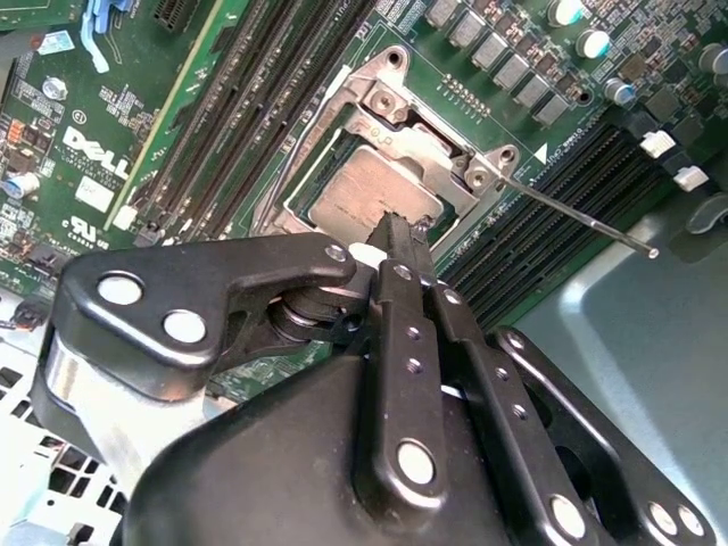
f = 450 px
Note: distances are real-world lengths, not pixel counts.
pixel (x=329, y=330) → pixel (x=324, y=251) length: 2.0 centimeters
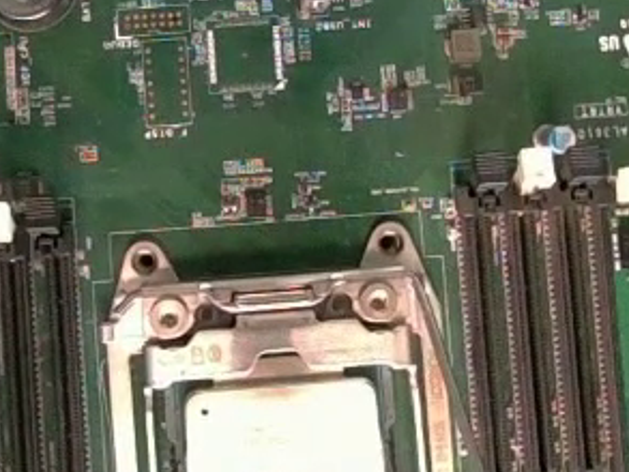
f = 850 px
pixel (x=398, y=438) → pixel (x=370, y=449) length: 1.0 centimeters
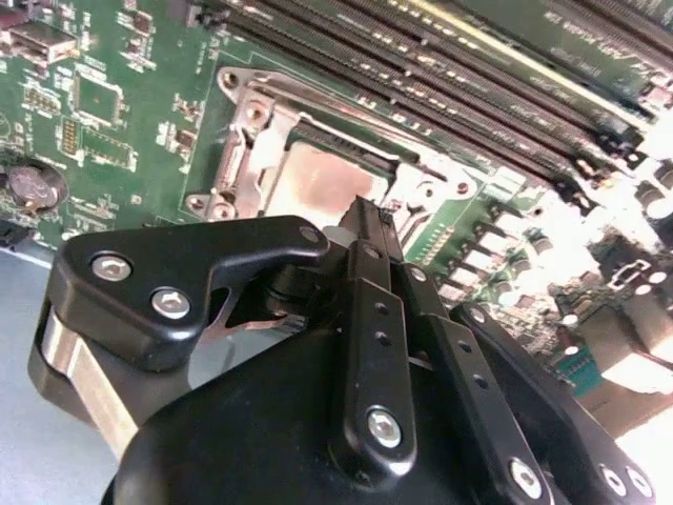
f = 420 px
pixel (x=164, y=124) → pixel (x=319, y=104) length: 6.2 centimeters
